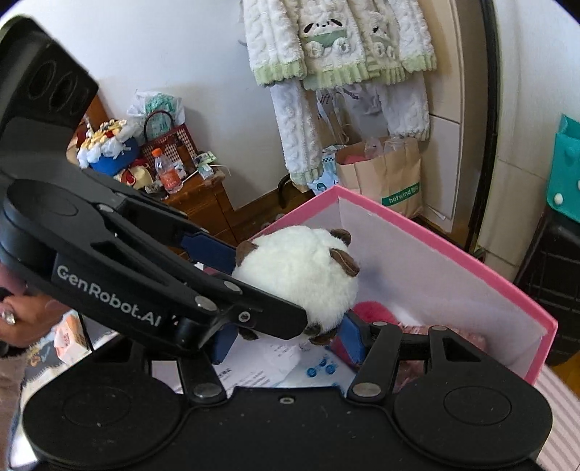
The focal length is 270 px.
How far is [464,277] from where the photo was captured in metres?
0.15

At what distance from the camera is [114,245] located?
0.225 ft

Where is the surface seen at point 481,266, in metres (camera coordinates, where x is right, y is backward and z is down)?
(0.120, -0.134, 0.009)

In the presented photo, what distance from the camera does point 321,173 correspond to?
33.43 inches

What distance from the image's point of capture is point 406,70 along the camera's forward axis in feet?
2.08

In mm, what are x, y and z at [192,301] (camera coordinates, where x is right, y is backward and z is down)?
(-26, -72, 14)

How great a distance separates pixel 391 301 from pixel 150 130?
1.07m

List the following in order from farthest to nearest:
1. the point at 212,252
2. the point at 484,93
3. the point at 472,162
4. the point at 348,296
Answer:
the point at 472,162 → the point at 484,93 → the point at 212,252 → the point at 348,296

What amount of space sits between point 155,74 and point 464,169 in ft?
4.37

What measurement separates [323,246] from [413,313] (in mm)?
141

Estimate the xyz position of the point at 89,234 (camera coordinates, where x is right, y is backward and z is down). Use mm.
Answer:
(-57, -64, -5)

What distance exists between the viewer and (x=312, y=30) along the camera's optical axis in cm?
50.5

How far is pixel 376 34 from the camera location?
1.796ft

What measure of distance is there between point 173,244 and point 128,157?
3.097 feet

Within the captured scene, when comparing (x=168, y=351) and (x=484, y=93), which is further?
(x=484, y=93)

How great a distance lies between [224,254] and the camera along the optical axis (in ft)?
0.56

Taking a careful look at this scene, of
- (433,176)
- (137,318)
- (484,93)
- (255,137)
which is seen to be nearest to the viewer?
(137,318)

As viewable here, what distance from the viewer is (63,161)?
10.3cm

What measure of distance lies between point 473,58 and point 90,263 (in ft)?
3.54

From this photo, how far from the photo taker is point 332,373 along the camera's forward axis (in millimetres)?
196

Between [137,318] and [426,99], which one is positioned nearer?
[137,318]

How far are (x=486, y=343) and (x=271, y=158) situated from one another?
4.453ft

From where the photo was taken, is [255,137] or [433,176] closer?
[433,176]
